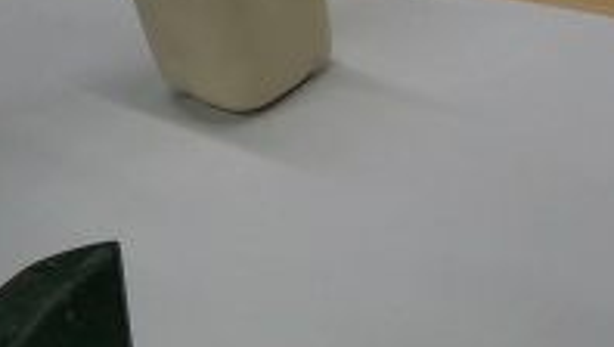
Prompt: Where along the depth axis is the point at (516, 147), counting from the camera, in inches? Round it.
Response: 12

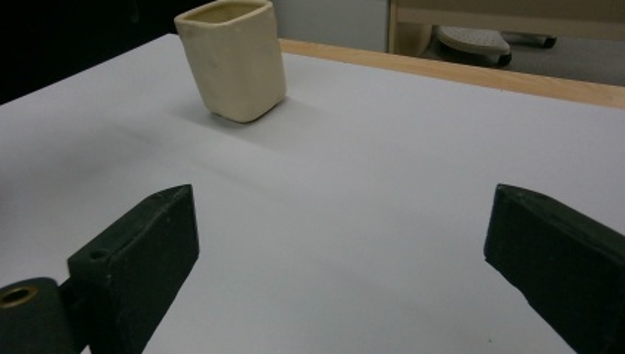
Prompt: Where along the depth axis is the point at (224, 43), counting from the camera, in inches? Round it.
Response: 11

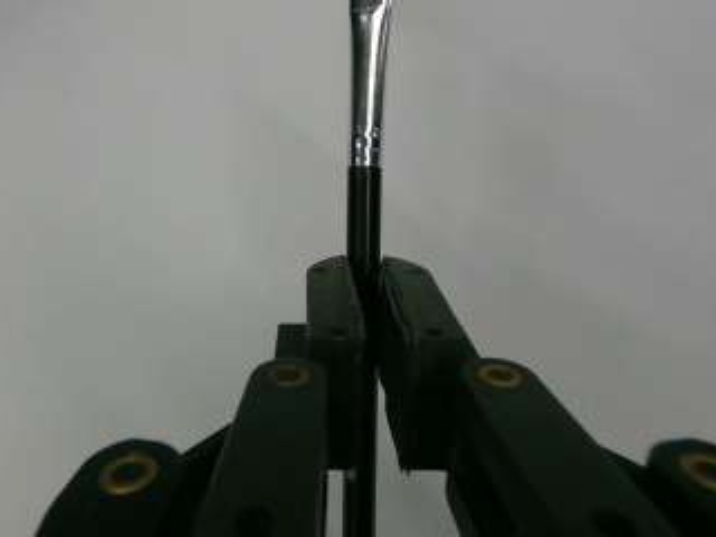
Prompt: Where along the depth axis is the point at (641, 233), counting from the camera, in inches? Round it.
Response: 7

